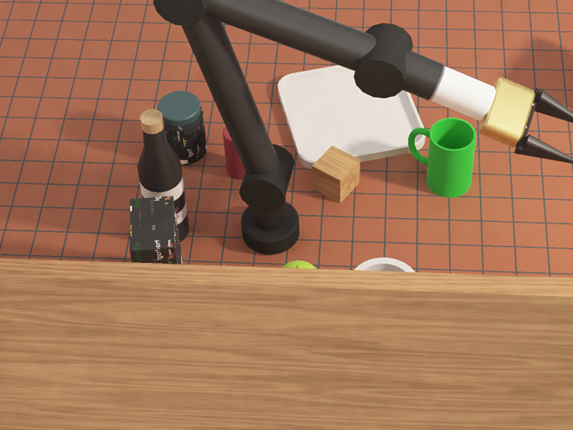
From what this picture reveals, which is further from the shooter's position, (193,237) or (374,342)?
(193,237)

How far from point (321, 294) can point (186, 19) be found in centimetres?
57.6

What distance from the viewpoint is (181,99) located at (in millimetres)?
1946

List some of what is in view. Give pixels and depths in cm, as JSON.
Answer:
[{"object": "bottle", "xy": [161, 168], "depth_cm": 178.0}, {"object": "jar", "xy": [184, 125], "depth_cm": 193.1}]

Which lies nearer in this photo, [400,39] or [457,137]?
[400,39]

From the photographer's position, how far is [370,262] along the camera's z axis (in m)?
1.799

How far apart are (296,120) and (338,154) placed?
0.469 ft

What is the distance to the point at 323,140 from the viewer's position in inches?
79.32

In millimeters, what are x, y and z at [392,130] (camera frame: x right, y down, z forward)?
(163, -131, 2025)

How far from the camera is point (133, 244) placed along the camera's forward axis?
170.0cm

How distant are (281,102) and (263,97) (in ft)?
0.116

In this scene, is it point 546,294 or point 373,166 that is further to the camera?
point 373,166

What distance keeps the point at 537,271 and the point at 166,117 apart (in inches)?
22.73

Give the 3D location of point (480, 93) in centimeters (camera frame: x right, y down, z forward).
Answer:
(23.7, -14.8, 160.9)

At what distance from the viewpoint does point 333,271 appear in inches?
43.57

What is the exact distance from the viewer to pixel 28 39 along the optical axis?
7.198 ft

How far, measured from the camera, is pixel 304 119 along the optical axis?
2.046 meters

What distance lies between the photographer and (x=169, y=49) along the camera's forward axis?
2.166 meters
